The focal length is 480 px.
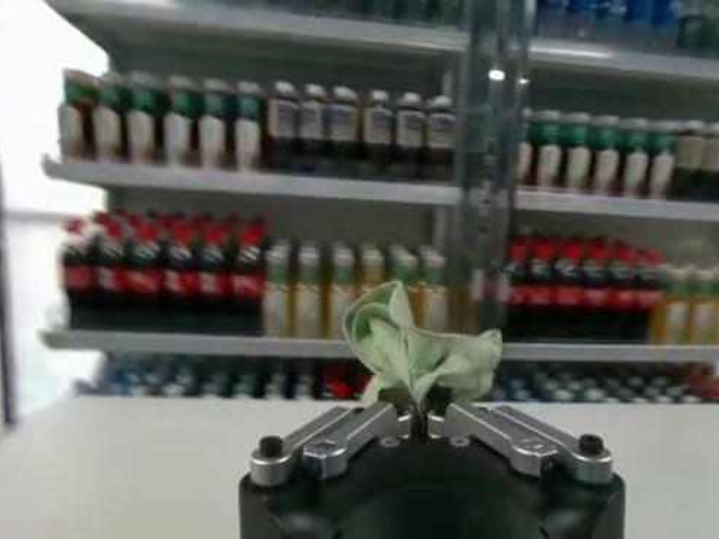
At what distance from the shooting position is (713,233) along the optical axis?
1.508m

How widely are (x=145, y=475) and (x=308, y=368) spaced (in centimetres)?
82.5

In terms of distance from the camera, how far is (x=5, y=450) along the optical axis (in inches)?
19.20

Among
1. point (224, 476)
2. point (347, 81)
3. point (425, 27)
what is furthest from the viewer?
point (347, 81)

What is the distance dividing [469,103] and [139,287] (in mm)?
818

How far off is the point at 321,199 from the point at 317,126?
317 millimetres

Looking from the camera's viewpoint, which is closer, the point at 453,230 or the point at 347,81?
the point at 453,230

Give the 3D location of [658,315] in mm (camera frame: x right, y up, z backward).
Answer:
(763, -117, -1185)

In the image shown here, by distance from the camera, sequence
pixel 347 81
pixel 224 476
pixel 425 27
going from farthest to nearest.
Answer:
pixel 347 81, pixel 425 27, pixel 224 476

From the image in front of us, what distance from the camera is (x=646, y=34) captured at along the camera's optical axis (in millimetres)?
1145

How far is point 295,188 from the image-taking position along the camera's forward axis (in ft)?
3.510

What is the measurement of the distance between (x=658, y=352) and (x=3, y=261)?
4.756ft

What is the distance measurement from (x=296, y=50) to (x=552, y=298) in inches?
34.02

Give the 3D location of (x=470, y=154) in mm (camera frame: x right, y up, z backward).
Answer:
(242, 249, -1041)

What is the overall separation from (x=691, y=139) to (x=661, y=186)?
0.449 ft

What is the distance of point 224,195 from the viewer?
4.391ft

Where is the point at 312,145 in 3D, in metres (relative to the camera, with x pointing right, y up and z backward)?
(-0.103, 0.275, -1.089)

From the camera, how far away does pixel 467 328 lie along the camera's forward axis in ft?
3.494

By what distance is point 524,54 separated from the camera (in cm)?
95.3

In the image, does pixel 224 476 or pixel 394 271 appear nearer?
pixel 224 476

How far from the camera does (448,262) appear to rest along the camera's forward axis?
44.59 inches

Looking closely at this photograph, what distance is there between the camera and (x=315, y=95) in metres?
1.082
